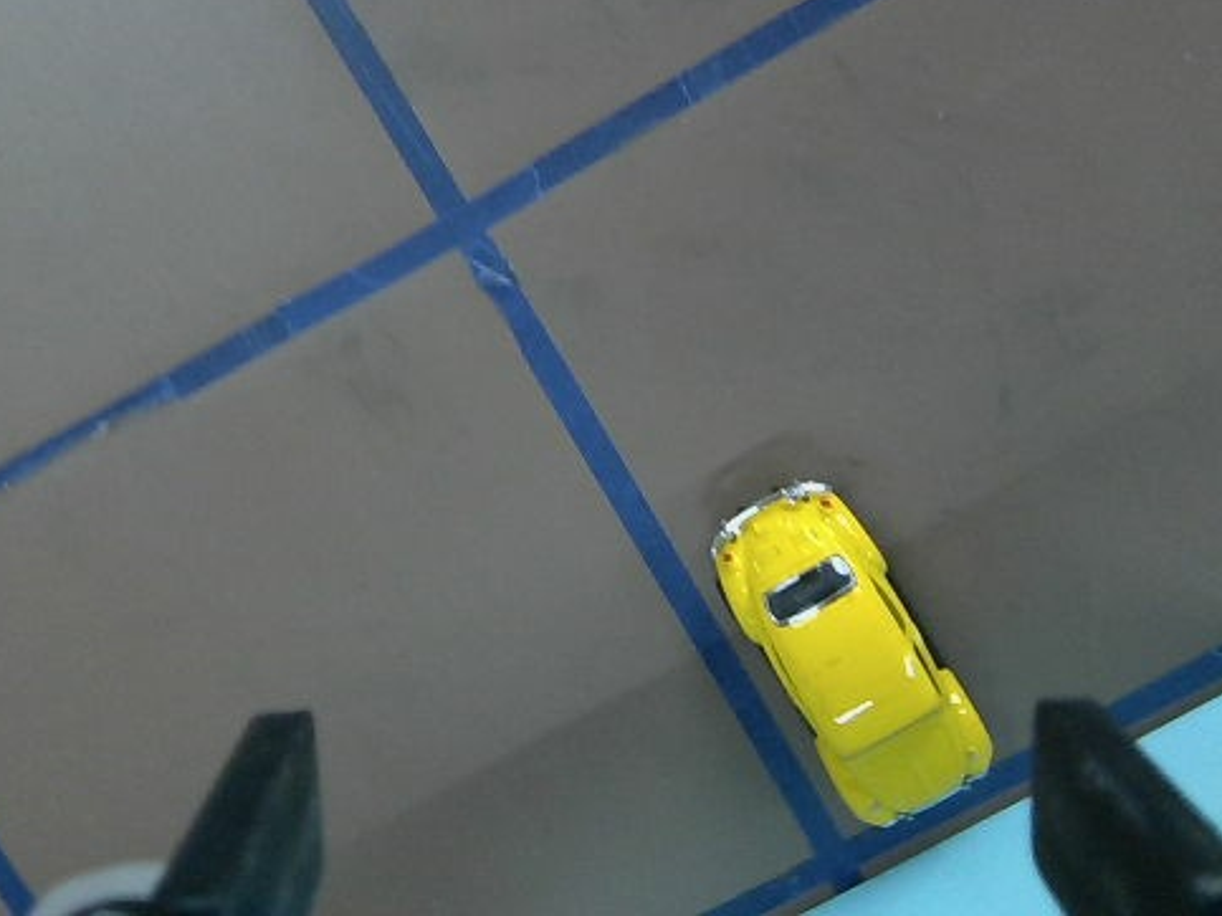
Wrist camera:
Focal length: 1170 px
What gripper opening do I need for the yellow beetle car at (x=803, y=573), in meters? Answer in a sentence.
The physical width of the yellow beetle car at (x=803, y=573) comes out to 0.042 meters.
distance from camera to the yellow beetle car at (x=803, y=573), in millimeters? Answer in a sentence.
The distance between the lens and the yellow beetle car at (x=803, y=573) is 337 millimeters.
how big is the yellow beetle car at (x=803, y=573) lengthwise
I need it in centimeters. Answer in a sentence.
At its longest, the yellow beetle car at (x=803, y=573) measures roughly 10.4 centimeters.
